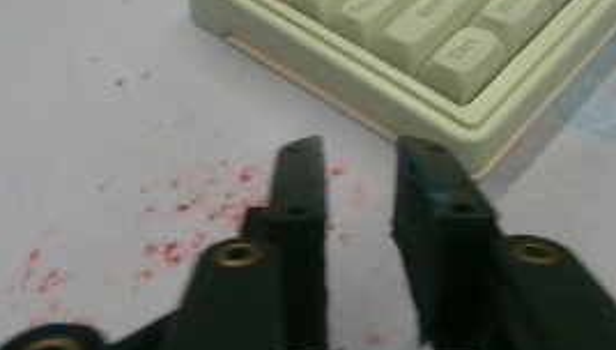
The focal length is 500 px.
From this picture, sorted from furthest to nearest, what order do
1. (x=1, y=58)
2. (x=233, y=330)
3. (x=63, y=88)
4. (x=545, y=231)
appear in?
1. (x=1, y=58)
2. (x=63, y=88)
3. (x=545, y=231)
4. (x=233, y=330)

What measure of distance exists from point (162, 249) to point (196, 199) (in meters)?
0.02

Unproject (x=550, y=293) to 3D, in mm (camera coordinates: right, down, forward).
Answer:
(34, 16, 66)

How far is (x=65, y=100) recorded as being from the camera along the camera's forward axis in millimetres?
220

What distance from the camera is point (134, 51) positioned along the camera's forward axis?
0.750ft

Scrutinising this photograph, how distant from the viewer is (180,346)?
2.37 inches

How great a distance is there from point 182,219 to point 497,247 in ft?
0.39

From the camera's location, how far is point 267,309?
66 millimetres

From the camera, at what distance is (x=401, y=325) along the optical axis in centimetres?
13.3

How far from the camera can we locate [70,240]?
0.18 metres

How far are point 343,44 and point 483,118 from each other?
52 millimetres

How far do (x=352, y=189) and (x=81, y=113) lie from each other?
0.12 metres

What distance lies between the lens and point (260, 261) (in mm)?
77

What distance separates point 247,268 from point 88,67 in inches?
7.38

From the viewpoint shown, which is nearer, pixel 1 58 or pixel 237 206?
pixel 237 206

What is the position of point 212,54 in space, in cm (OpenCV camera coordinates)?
(-4.0, -5.0, 21.6)

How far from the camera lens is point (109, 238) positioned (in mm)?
173

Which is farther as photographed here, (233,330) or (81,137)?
(81,137)

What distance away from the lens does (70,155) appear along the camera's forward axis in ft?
0.66

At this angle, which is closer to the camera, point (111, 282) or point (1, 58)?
point (111, 282)

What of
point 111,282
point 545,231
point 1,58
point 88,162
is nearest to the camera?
point 545,231

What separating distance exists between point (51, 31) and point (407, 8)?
0.588 feet

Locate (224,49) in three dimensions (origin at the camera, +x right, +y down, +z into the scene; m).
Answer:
(-0.035, -0.052, 0.216)
